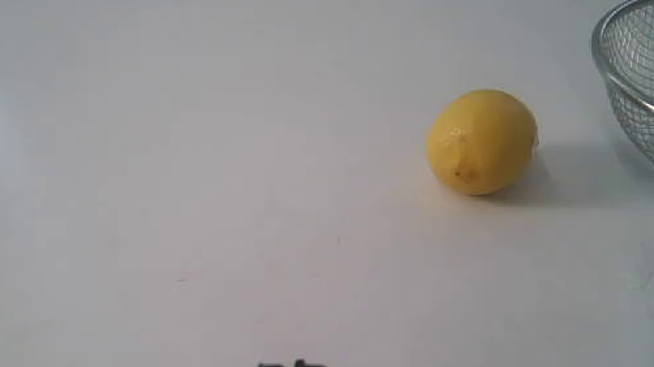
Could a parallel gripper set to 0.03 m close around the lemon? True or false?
False

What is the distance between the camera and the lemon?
About 0.336 m

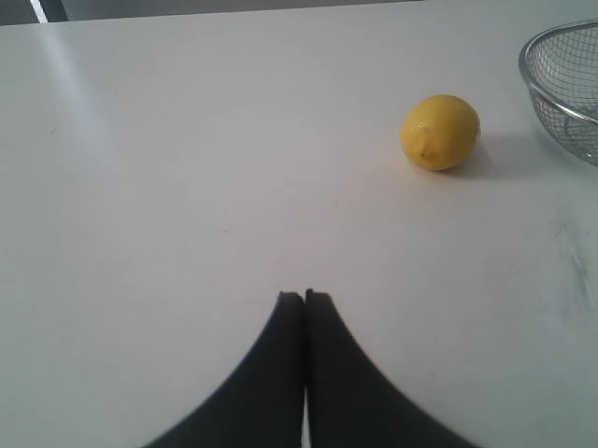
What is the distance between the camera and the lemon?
About 0.337 m

